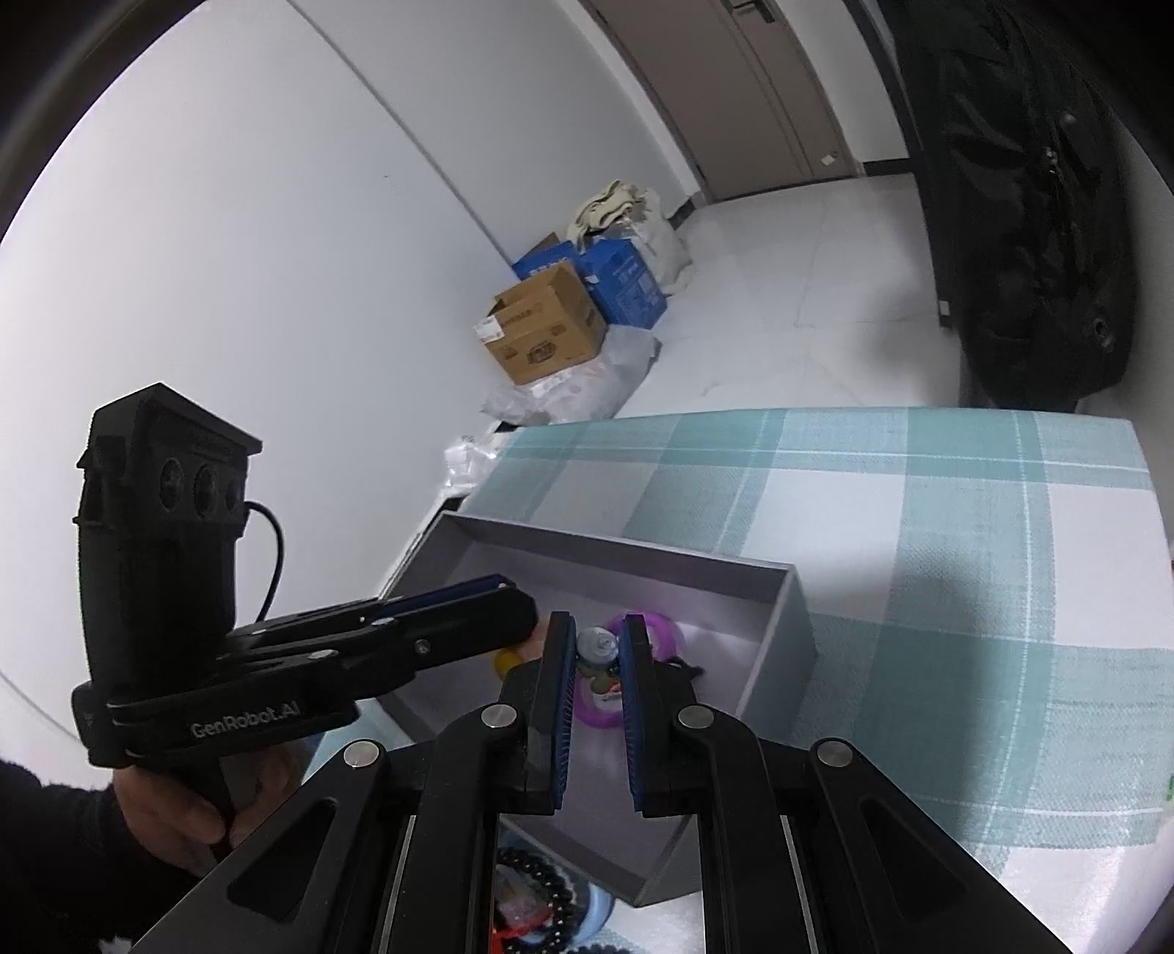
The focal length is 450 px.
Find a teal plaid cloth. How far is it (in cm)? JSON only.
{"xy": [984, 561], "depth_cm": 12.8}
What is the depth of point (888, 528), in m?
0.163
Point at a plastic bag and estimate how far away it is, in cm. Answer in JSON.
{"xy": [593, 389], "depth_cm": 105.1}
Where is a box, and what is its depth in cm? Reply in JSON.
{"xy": [544, 326], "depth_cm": 103.5}
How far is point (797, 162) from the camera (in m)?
1.553
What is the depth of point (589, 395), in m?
1.045
